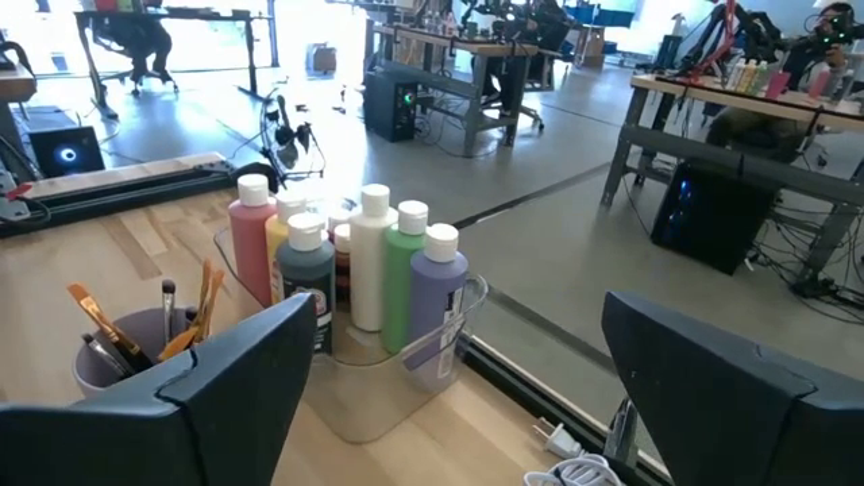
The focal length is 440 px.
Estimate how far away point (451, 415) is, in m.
0.411
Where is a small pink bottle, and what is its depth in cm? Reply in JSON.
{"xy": [253, 208], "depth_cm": 42.0}
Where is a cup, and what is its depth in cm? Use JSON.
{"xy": [142, 324], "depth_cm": 30.6}
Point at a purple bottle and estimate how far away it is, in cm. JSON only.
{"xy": [439, 263], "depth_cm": 36.6}
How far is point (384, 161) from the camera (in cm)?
327.8
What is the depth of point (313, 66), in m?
5.002
